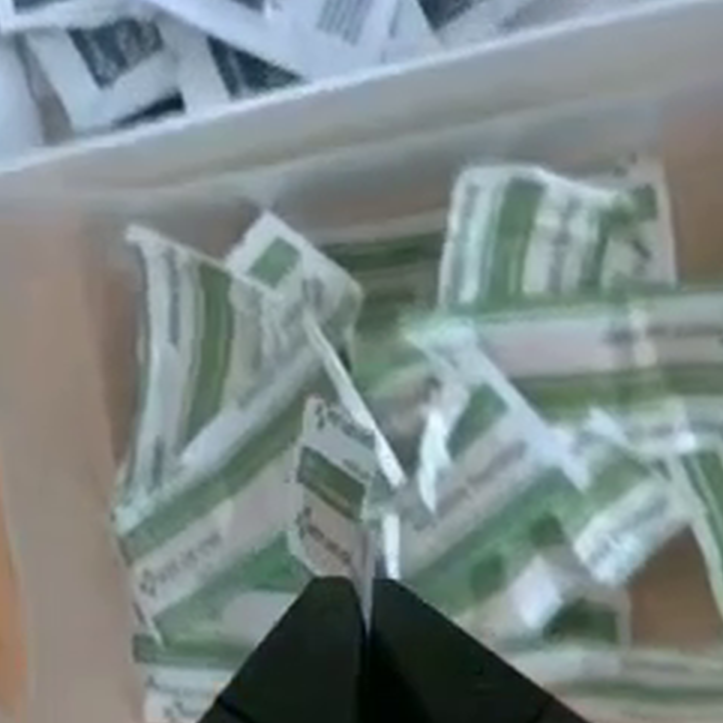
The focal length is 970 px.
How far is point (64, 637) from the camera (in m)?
0.253
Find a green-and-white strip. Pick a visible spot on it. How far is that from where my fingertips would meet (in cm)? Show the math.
Where the fingertips would meet: pixel (366, 609), depth ≈ 10.9 cm
Green-and-white strip: pixel (637, 358), depth ≈ 18.8 cm
Forward = object depth - fingertip depth = 18.8 - 10.9 = 7.9 cm
Right of the fingertips ≈ 6.0 cm
Down from the fingertips ≈ -3.5 cm
Total distance = sqrt(forward^2 + right^2 + down^2) = sqrt(7.9^2 + 6.0^2 + (-3.5)^2) = 10.5 cm
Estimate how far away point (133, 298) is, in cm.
24.1
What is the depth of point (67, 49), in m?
0.219
